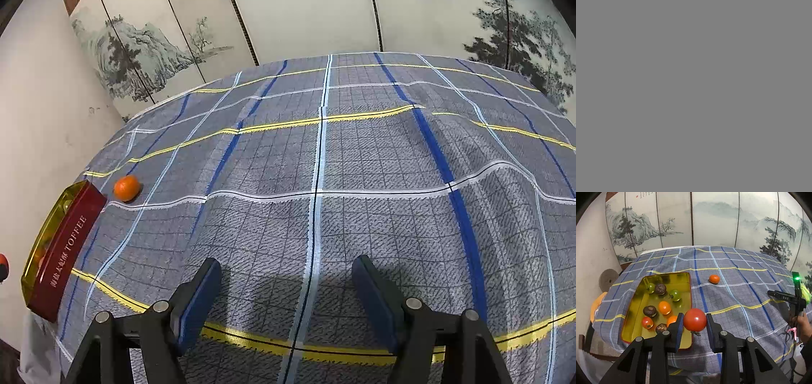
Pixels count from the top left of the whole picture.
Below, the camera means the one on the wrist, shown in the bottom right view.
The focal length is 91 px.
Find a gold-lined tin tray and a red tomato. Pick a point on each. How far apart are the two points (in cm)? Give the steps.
Gold-lined tin tray: pixel (638, 308), depth ≈ 24.7 cm
Red tomato: pixel (695, 319), depth ≈ 9.8 cm
Offset in the image plane ≈ 18.2 cm
Depth offset = 24.7 - 9.8 = 14.9 cm
Straight-line distance = √(offset in the image plane² + depth offset²) = √(18.2² + 14.9²) = 23.5 cm
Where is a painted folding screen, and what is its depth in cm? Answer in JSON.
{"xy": [708, 221], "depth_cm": 71.5}
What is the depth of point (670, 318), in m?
0.195
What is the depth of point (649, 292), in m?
0.283
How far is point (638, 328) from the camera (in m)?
0.209
